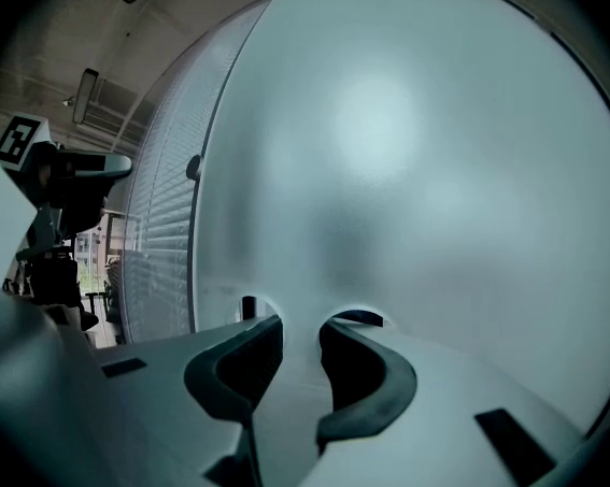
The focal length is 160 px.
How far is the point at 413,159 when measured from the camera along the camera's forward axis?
0.11 m

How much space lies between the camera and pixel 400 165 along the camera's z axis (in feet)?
0.37

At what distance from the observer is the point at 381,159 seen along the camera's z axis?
0.380 ft

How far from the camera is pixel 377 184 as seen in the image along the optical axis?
0.381 feet

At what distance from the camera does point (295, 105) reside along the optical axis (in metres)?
0.13
